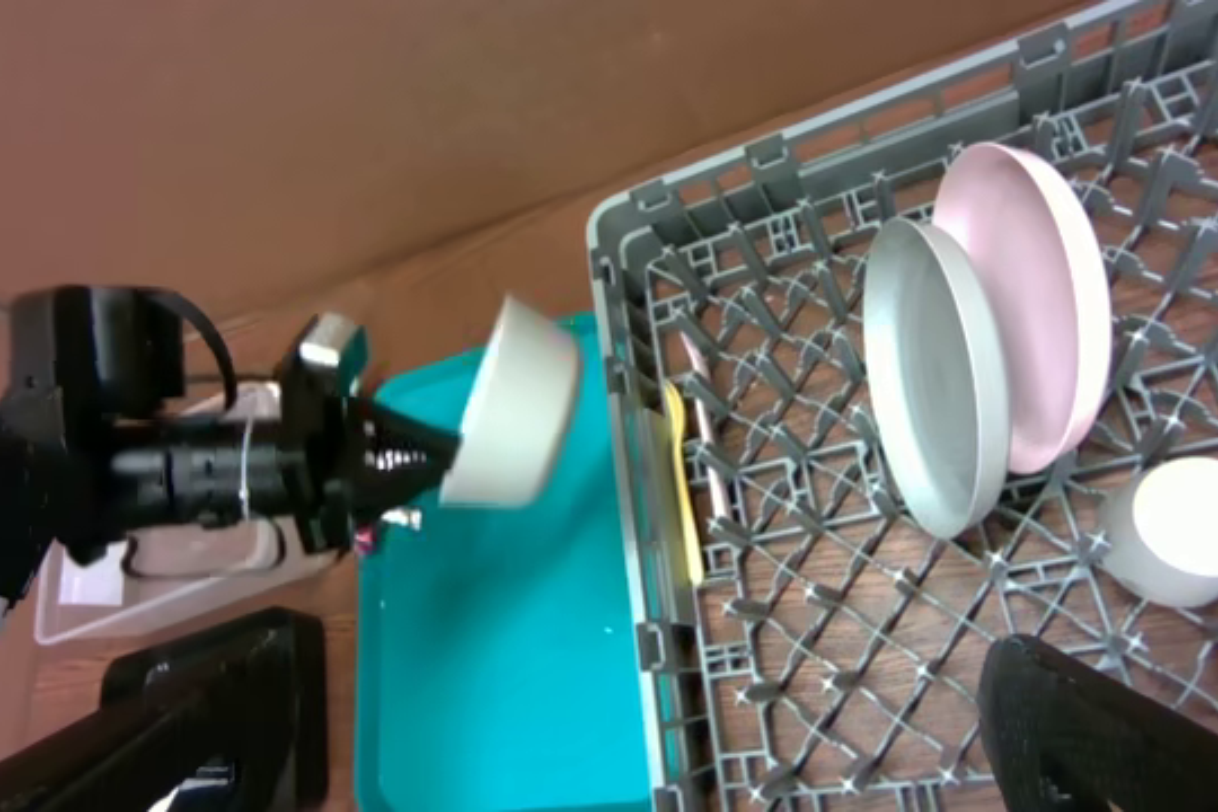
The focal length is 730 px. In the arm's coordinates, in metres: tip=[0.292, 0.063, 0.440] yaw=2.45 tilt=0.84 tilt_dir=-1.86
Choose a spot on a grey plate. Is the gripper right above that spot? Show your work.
Grey plate: pixel (930, 330)
Going straight down, the gripper lands at: (906, 653)
Gap right in the picture ≈ 0.040 m
Gap up in the picture ≈ 0.182 m
Picture right, in the arm's axes = (cos(yaw), sin(yaw)) = (cos(2.45), sin(2.45)) = (-0.770, 0.638)
Picture up, in the arm's axes = (-sin(yaw), cos(yaw)) = (-0.638, -0.770)
Move = gap right · picture right + gap up · picture up = 0.040 · (-0.770, 0.638) + 0.182 · (-0.638, -0.770) = (-0.147, -0.115) m
New position = tip + move = (0.292, 0.063) + (-0.147, -0.115) = (0.145, -0.052) m
Length of the move = √((-0.147)² + (-0.115)²) = 0.187 m
Lined up (within 0.02 m)? 0.187 ≥ 0.02, so no
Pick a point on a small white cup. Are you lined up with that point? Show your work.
Small white cup: pixel (1192, 517)
Going straight down, the gripper lands at: (906, 653)
Gap right in the picture ≈ 0.146 m
Gap up in the picture ≈ 0.062 m
Picture right, in the arm's axes = (cos(yaw), sin(yaw)) = (cos(2.45), sin(2.45)) = (-0.770, 0.638)
Picture up, in the arm's axes = (-sin(yaw), cos(yaw)) = (-0.638, -0.770)
Move = gap right · picture right + gap up · picture up = 0.146 · (-0.770, 0.638) + 0.062 · (-0.638, -0.770) = (-0.152, 0.045) m
New position = tip + move = (0.292, 0.063) + (-0.152, 0.045) = (0.140, 0.108) m
Length of the move = √((-0.152)² + 0.045²) = 0.159 m
Lined up (within 0.02 m)? 0.159 ≥ 0.02, so no
